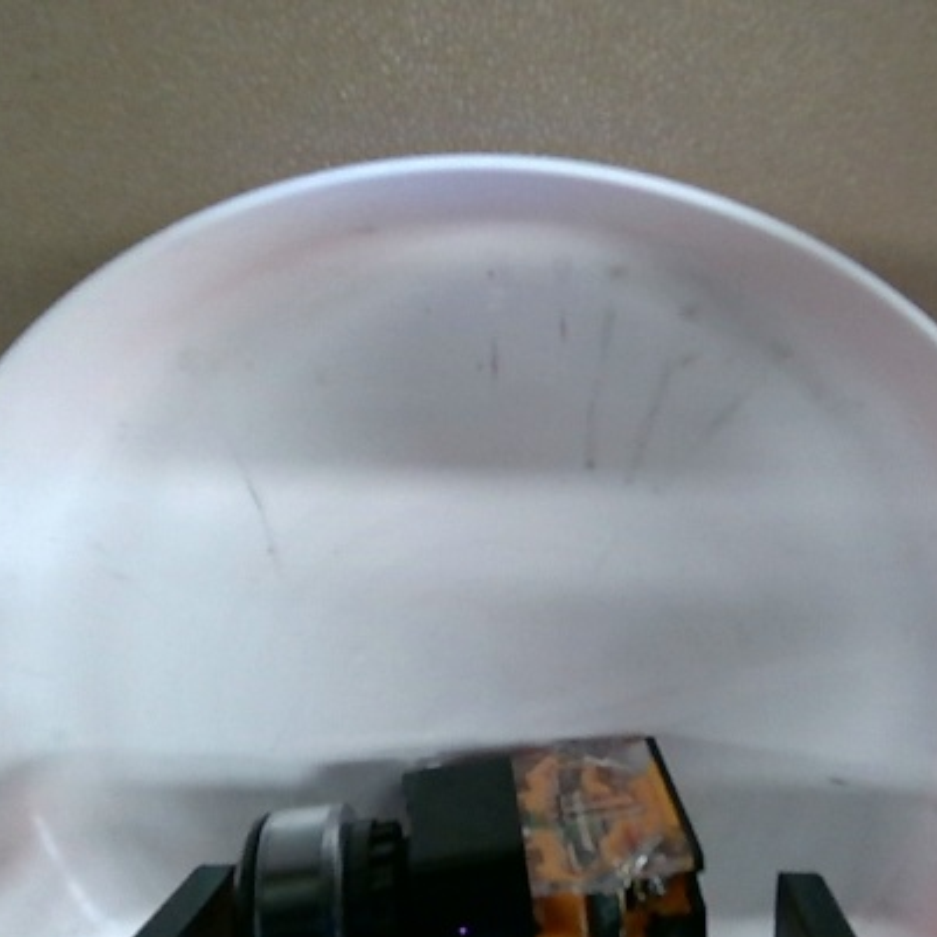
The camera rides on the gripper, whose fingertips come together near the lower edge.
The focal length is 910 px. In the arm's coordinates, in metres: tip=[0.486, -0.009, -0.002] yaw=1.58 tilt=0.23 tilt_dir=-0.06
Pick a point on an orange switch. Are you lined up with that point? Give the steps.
Orange switch: pixel (482, 898)
Spot straight below the gripper: (519, 889)
Offset right in the picture ≈ -0.003 m
Offset up in the picture ≈ 0.023 m
Picture right, in the arm's axes = (cos(yaw), sin(yaw)) = (cos(1.58), sin(1.58)) = (-0.009, 1.000)
Picture up, in the arm's axes = (-sin(yaw), cos(yaw)) = (-1.000, -0.009)
Move = offset right × picture right + offset up × picture up = -0.003 × (-0.009, 1.000) + 0.023 × (-1.000, -0.009) = (-0.023, -0.003) m
New position = tip + move = (0.486, -0.009) + (-0.023, -0.003) = (0.463, -0.012) m
Distance to move = √((-0.023)² + (-0.003)²) = 0.023 m
Lined up (within 0.02 m)? 0.023 ≥ 0.02, so no
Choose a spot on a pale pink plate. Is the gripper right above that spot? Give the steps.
Pale pink plate: pixel (505, 468)
Spot straight below the gripper: (519, 889)
Offset right in the picture ≈ 0.001 m
Offset up in the picture ≈ 0.079 m
Picture right, in the arm's axes = (cos(yaw), sin(yaw)) = (cos(1.58), sin(1.58)) = (-0.009, 1.000)
Picture up, in the arm's axes = (-sin(yaw), cos(yaw)) = (-1.000, -0.009)
Move = offset right × picture right + offset up × picture up = 0.001 × (-0.009, 1.000) + 0.079 × (-1.000, -0.009) = (-0.079, 0.000) m
New position = tip + move = (0.486, -0.009) + (-0.079, 0.000) = (0.407, -0.009) m
Distance to move = √((-0.079)² + 0.000²) = 0.079 m
Lined up (within 0.02 m)? 0.079 ≥ 0.02, so no
